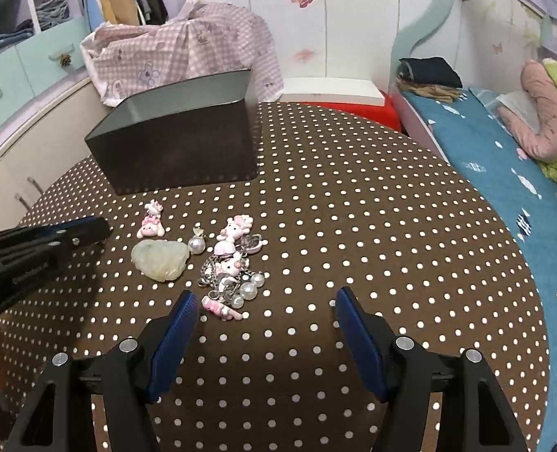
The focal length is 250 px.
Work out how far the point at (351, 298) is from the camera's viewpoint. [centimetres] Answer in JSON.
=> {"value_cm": 10.2}
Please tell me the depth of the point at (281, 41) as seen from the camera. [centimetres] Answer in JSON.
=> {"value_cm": 114.2}
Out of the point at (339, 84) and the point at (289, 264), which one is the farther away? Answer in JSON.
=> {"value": "point at (339, 84)"}
